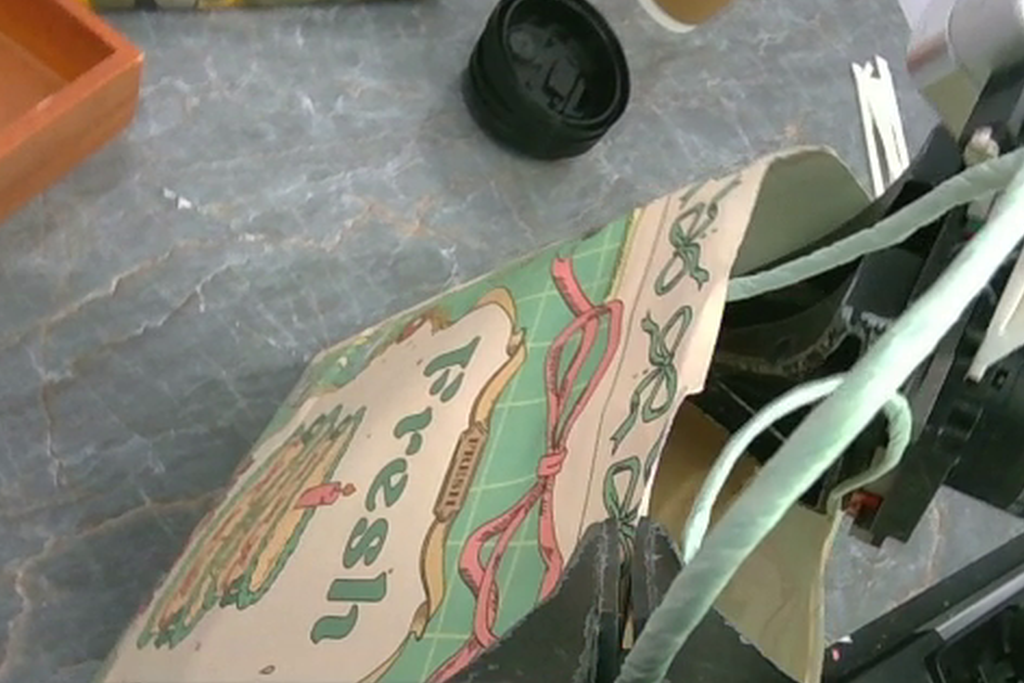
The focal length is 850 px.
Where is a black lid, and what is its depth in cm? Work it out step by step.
Position in the image: (545, 85)
Endpoints: (514, 147), (587, 2)
Size in pixels = √((587 - 514)² + (147 - 2)²) = 162 px
True size ≈ 9.7 cm
Distance from the camera = focal length · true size / size in pixels = 850 · 9.7 / 162 = 50.9 cm
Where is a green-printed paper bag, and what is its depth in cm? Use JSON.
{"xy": [411, 506], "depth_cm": 19.7}
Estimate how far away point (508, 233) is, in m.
0.486
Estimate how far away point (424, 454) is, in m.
0.206
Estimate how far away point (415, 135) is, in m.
0.469
